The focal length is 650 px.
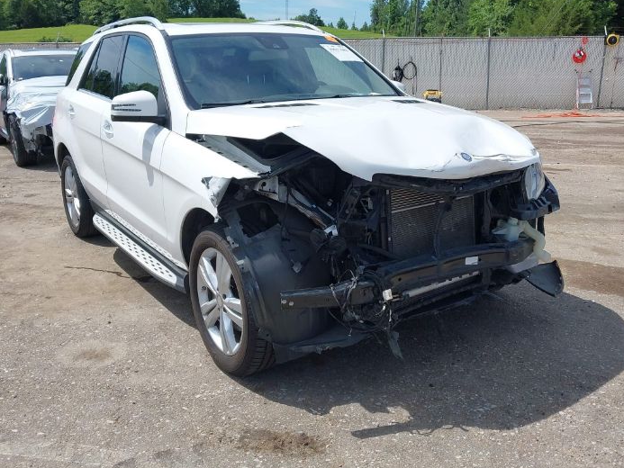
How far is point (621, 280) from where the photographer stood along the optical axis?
5092 millimetres

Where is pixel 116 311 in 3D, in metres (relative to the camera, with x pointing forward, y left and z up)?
(4.73, 1.40, -0.56)

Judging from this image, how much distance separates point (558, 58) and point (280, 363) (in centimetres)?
1972

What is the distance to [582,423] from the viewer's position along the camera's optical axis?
3.16 m

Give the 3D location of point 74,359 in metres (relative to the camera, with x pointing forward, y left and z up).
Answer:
(4.02, 1.44, -0.76)

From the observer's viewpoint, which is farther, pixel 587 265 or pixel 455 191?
pixel 587 265

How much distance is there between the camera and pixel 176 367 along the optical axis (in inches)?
153

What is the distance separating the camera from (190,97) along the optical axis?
161 inches

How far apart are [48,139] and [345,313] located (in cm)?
819

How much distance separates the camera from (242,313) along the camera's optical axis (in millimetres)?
3377

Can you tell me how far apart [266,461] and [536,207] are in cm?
210

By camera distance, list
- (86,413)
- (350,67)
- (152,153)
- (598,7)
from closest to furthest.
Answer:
1. (86,413)
2. (152,153)
3. (350,67)
4. (598,7)

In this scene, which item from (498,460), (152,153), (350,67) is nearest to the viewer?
(498,460)

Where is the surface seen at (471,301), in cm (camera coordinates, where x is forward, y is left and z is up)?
(372, -92, -39)

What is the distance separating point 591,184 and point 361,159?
6503 mm

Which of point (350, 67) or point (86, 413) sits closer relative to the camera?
point (86, 413)

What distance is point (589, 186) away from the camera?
8.45m

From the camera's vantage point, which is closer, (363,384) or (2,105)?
(363,384)

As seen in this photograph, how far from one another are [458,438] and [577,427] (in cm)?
59

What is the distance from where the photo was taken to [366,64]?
527 centimetres

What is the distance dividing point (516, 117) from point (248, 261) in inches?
663

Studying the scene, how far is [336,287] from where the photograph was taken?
3132mm

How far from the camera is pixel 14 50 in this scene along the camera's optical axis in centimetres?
1236
